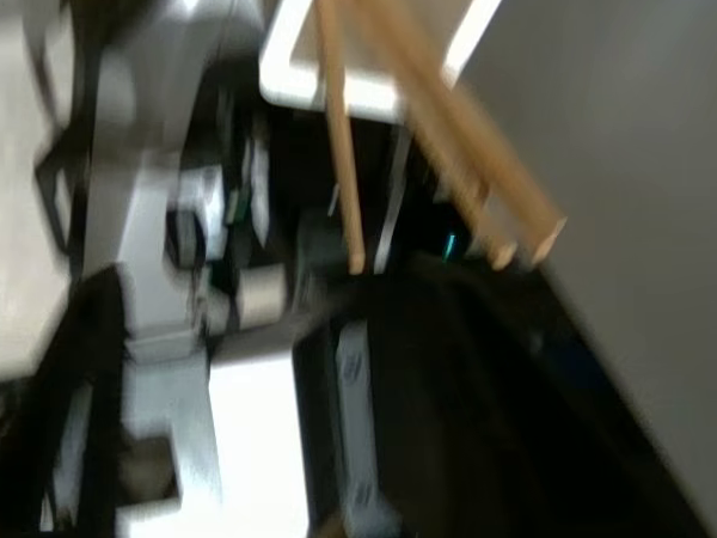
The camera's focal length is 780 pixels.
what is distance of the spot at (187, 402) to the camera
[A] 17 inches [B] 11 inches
A
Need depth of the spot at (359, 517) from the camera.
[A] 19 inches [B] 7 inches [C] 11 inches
A
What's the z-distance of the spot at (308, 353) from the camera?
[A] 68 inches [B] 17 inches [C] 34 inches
B
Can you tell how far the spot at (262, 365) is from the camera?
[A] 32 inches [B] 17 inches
B
